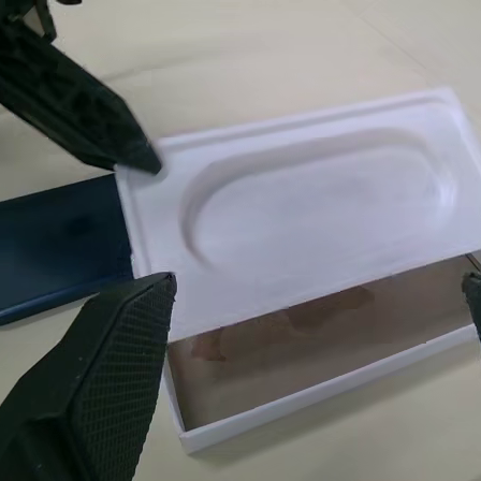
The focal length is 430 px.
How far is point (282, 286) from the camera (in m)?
0.170
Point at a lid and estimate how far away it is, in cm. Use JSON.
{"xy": [273, 215], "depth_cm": 17.5}
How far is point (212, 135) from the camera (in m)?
0.174
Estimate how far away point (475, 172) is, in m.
0.197
